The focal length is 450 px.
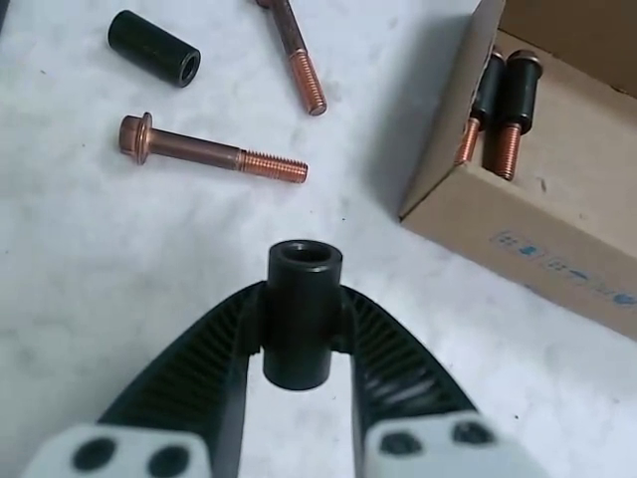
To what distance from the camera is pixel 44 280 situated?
154 mm

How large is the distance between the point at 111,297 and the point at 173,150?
0.06 m

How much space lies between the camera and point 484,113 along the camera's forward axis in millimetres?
201

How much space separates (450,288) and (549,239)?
43 mm

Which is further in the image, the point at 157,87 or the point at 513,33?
the point at 513,33

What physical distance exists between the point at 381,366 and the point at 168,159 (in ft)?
0.42

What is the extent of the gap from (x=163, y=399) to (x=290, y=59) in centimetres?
16.5

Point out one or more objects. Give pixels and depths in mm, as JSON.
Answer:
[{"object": "black cylindrical sleeve", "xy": [304, 340], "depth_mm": 121}]

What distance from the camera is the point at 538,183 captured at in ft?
0.69

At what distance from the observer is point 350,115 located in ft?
0.68

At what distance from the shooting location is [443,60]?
0.23 m

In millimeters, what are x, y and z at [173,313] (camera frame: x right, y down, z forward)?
(-54, 26, 158)

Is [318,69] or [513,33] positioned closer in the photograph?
[318,69]

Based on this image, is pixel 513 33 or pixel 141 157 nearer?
pixel 141 157

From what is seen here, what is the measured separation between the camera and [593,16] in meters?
0.22

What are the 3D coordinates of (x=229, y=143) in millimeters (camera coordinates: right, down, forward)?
(-42, -40, 188)

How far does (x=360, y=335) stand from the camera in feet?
0.35

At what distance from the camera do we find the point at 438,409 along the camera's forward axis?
8.4 cm
